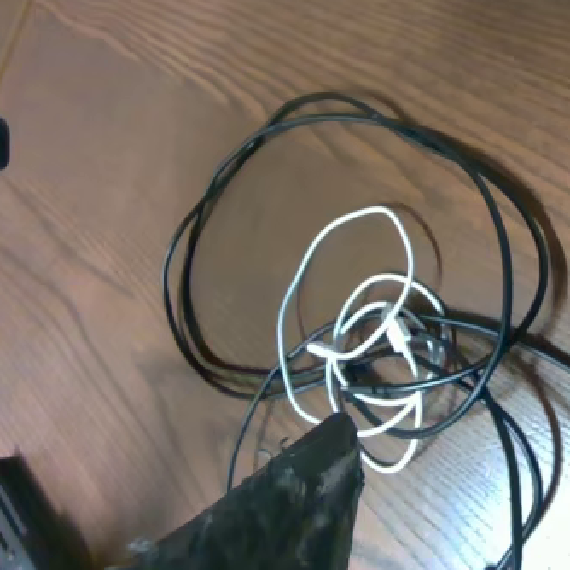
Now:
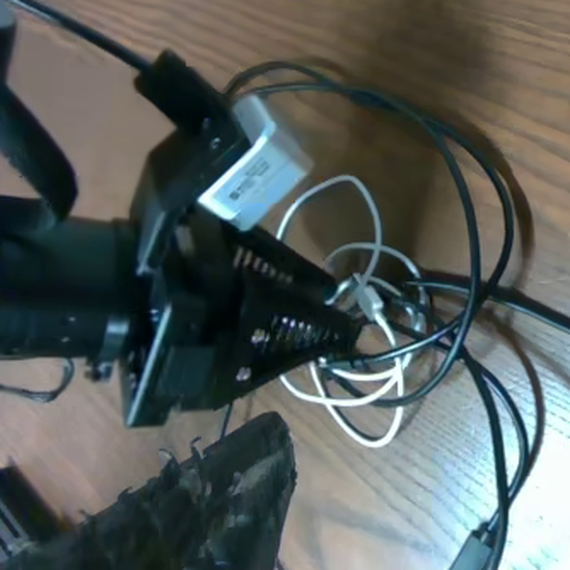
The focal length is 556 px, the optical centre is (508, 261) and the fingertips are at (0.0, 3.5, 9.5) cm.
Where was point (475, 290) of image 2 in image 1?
[504, 334]
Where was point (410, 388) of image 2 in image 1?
[427, 421]
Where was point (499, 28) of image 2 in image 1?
[550, 84]
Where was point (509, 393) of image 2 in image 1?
[527, 439]
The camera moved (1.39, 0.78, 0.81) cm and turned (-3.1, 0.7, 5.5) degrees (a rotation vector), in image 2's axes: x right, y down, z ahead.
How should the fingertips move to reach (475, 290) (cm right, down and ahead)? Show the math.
Same point in image 1: (504, 334)
Lens distortion: small
With the camera's turn undone = (504, 334) rotated by (3.1, -0.7, -5.5) degrees = (503, 304)
Disparity in x = 503 - 475 = 28 px
Pixels from centre = 503 - 508 = -5 px
Depth = (focal length × move right - pixels from centre × move ahead) / disparity = (556 × 1.39 - (-5) × 0.81) / 28 = (772.84 - (-4.05)) / 28 = 776.89 / 28 = 27.7 cm
Right of the camera = (x - centre x) × depth / focal length = (475 - 508) × 27.7 / 556 = -1.6 cm
Down from the camera = (y - centre y) × depth / focal length = (290 - 261) × 27.7 / 556 = 1.4 cm
From the fingertips = (right, down, depth) - fingertips = (-1.6, 1.4, 27.7) - (0.0, 3.5, 9.5) = (-1.6, -2.1, 18.2) cm
Would closing now pinch that exact spot? no
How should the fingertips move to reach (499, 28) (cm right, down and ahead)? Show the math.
Same point in image 1: (550, 84)
Lens distortion: small
With the camera's turn undone = (550, 84) rotated by (3.1, -0.7, -5.5) degrees = (525, 47)
Disparity in x = 525 - 499 = 26 px
Pixels from centre = 525 - 508 = 17 px
Depth = (focal length × move right - pixels from centre × move ahead) / disparity = (556 × 1.39 - 17 × 0.81) / 26 = (772.84 - 13.77) / 26 = 759.07 / 26 = 29.2 cm
Right of the camera = (x - centre x) × depth / focal length = (499 - 508) × 29.2 / 556 = -0.5 cm
Down from the camera = (y - centre y) × depth / focal length = (28 - 261) × 29.2 / 556 = -12.2 cm
From the fingertips = (right, down, depth) - fingertips = (-0.5, -12.2, 29.2) - (0.0, 3.5, 9.5) = (-0.5, -15.7, 19.7) cm
Would closing now pinch that exact spot? no
